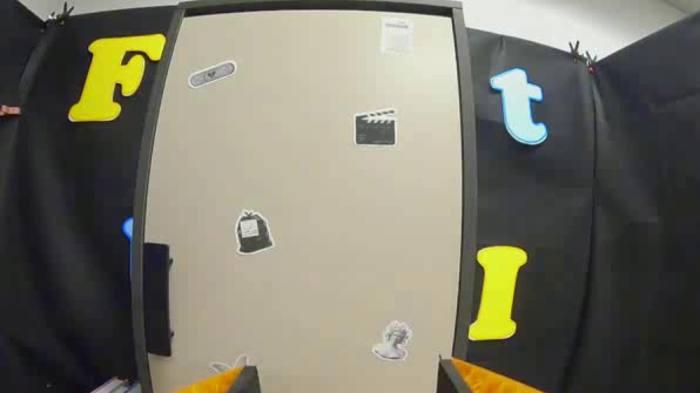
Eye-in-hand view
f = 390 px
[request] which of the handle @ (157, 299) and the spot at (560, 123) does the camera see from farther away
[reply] the spot at (560, 123)
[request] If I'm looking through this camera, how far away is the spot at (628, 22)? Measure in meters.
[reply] roughly 1.145 m
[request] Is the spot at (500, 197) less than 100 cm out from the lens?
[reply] yes
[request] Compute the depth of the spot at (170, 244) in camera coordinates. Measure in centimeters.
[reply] roughly 38.2 cm
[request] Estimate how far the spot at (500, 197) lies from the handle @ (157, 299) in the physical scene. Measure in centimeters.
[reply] roughly 67.8 cm
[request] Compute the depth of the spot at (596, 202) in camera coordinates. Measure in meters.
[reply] roughly 0.785 m
